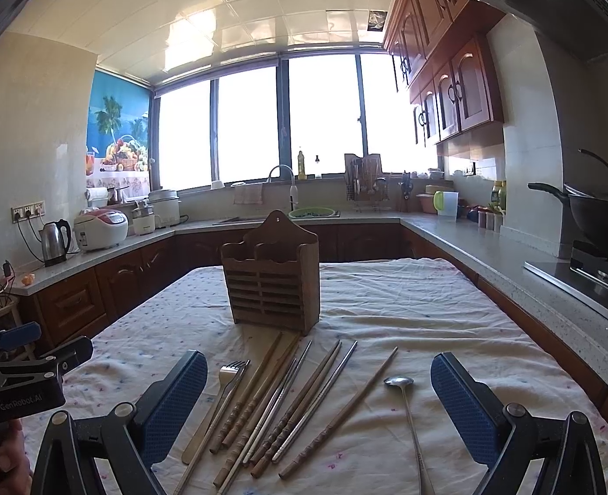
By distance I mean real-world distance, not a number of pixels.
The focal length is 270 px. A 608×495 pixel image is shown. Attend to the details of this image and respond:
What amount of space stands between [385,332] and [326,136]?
2045mm

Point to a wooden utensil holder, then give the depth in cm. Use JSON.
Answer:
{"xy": [272, 276], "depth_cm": 39.9}

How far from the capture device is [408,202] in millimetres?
1795

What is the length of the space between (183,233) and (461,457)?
5.878ft

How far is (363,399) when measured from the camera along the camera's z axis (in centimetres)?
24.9

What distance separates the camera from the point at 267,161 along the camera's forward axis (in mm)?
2244

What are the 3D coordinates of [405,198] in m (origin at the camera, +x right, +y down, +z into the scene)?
(0.704, -0.351, 1.779)

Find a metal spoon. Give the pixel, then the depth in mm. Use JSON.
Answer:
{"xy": [412, 429], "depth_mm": 193}

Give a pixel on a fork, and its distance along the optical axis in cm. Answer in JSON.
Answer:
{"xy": [220, 396], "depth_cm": 26.4}

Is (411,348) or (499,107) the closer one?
(411,348)

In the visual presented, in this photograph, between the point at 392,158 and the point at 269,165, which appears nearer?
the point at 392,158

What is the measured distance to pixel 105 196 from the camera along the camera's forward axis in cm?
158.7

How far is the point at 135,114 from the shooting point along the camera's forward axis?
194.6 cm

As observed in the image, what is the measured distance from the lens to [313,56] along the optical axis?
198.3 cm

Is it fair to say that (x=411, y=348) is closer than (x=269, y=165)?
Yes

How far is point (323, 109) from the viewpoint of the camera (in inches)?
82.22

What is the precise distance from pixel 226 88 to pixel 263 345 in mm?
2528

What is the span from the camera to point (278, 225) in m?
0.45

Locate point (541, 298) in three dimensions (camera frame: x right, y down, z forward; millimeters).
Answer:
(382, 71, 302)

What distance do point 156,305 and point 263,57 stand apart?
2.36m
